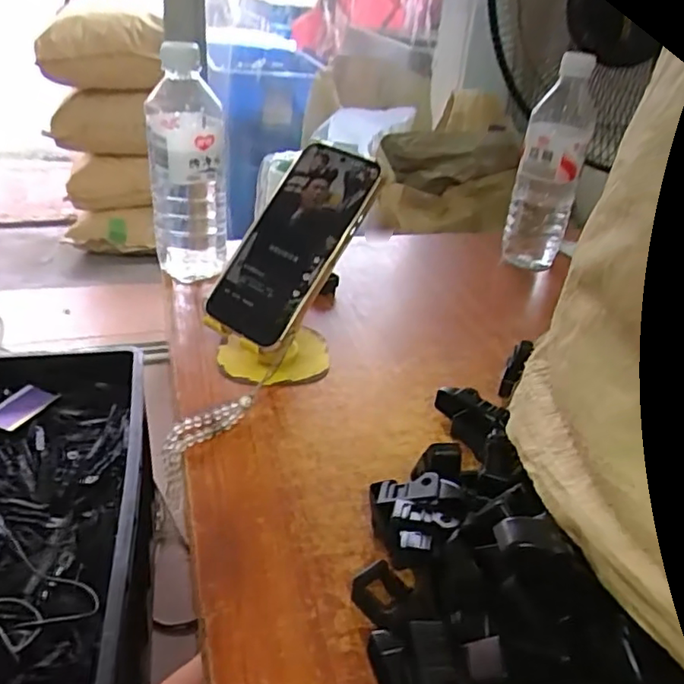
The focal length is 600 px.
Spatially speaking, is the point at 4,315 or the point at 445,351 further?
the point at 4,315

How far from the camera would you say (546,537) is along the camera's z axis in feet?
0.854

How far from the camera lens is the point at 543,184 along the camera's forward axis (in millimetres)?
678

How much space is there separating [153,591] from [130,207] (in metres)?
1.349

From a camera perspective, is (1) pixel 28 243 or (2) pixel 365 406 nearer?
(2) pixel 365 406

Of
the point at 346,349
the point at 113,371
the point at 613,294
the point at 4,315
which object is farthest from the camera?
the point at 4,315

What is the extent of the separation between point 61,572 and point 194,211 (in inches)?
17.81

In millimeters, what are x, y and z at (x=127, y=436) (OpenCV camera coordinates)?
(-324, 143, 910)

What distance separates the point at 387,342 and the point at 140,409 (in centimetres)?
50.9

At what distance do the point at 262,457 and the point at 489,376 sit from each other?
215 mm

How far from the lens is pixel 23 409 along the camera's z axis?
3.060ft

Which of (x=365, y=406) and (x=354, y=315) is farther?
(x=354, y=315)

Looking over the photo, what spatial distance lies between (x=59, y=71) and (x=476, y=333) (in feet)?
5.490

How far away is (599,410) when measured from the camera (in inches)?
11.48

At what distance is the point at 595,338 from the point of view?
12.13 inches

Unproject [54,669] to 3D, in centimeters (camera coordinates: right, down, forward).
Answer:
(-28.8, 32.9, 60.5)

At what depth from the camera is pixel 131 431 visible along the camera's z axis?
0.886m

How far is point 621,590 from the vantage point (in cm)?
25.2

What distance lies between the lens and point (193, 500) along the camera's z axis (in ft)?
1.200

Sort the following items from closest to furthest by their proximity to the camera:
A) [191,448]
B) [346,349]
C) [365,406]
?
[191,448] → [365,406] → [346,349]

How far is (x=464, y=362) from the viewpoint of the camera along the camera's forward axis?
532mm

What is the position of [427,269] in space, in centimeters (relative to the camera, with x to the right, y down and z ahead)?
(10.2, -8.7, 72.1)

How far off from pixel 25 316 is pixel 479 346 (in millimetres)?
1500
